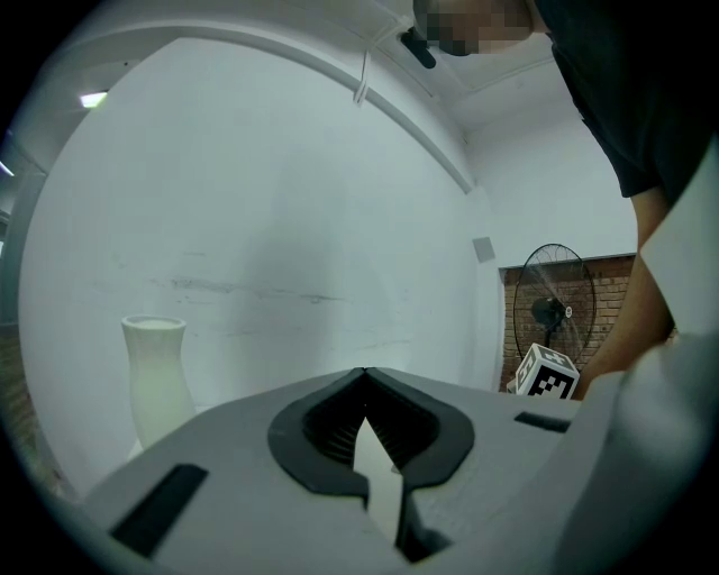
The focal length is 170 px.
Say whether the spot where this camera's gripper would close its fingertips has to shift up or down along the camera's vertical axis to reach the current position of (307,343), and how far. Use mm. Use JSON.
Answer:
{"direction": "down", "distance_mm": 103}

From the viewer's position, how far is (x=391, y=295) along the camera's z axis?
25.11 inches

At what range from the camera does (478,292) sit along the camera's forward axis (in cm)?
128.4

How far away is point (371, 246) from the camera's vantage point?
59.3cm

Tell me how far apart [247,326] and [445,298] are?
36.38 inches

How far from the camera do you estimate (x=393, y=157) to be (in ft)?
2.377

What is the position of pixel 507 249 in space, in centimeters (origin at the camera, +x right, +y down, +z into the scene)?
(125.1, -31.0, 117.2)

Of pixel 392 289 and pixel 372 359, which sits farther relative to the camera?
pixel 392 289

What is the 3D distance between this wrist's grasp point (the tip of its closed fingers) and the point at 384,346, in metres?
0.530

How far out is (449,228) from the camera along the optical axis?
3.308 ft

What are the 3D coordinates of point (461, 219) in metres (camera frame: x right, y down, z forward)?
(0.781, -0.520, 1.163)

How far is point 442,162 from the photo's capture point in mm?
1056

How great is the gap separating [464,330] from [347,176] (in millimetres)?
1169

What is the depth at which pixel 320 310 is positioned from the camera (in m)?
0.469

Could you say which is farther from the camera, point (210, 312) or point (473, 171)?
point (473, 171)

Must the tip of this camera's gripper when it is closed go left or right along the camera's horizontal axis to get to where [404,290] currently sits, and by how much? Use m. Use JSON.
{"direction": "right", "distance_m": 0.174}

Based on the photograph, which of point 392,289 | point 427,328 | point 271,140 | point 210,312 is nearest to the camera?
point 210,312

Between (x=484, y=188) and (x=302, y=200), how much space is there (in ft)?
5.978

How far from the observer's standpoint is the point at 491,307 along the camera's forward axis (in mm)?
1217

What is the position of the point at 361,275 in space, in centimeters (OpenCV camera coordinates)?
(0.1, -3.4, 56.0)

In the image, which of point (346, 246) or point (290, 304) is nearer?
point (290, 304)

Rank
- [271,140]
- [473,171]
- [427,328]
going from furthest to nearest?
[473,171]
[427,328]
[271,140]

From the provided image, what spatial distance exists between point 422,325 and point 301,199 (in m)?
0.704

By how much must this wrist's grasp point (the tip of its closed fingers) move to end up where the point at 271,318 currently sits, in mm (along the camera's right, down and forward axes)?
(-230, 27, 279)

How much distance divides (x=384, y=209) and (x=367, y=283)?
0.320 meters

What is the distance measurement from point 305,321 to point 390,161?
31.69 inches

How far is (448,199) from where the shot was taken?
1.062 m
